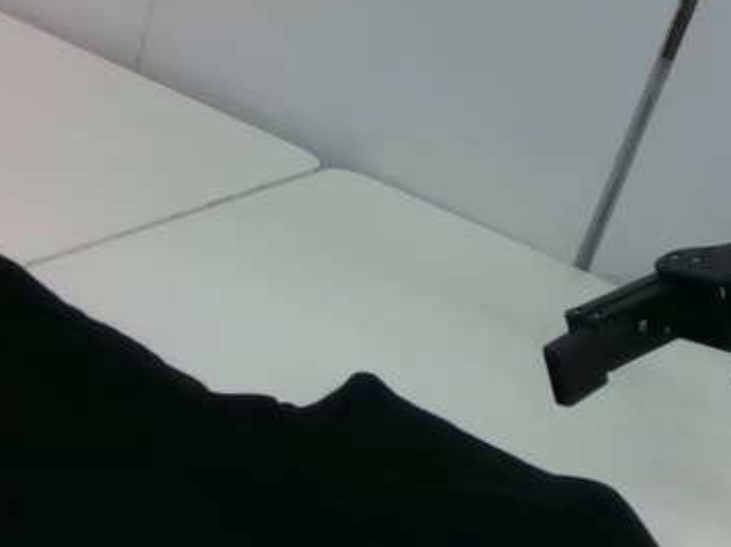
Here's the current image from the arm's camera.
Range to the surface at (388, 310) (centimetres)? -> 69.3 cm
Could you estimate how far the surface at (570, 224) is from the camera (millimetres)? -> 880 mm
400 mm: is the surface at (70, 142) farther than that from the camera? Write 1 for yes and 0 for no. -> 1
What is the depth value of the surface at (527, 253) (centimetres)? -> 87.1 cm
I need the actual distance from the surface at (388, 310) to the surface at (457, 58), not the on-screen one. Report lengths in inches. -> 10.1 in
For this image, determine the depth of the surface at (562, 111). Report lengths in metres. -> 0.859 m
